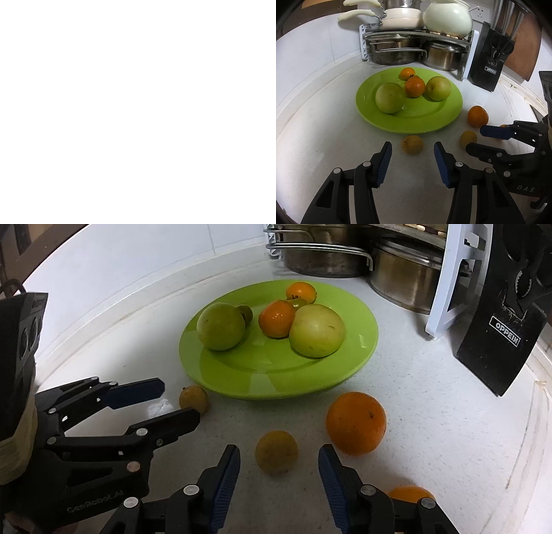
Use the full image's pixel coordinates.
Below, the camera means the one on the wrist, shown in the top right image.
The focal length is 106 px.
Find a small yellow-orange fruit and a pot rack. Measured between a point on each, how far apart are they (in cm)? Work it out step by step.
Small yellow-orange fruit: at (412, 144), depth ≈ 12.6 cm
Pot rack: at (414, 32), depth ≈ 23.4 cm
Difference in the image plane ≈ 27.4 cm
Depth difference = 23.4 − 12.6 = 10.8 cm
Total distance = √(difference in the image plane² + depth difference²) = √(27.4² + 10.8²) = 29.5 cm
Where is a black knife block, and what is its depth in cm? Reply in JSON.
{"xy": [491, 60], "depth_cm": 21.7}
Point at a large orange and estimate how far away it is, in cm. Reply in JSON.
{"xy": [478, 116], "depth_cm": 15.5}
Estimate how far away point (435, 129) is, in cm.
14.6
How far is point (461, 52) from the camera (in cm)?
27.4
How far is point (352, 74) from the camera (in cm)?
29.5
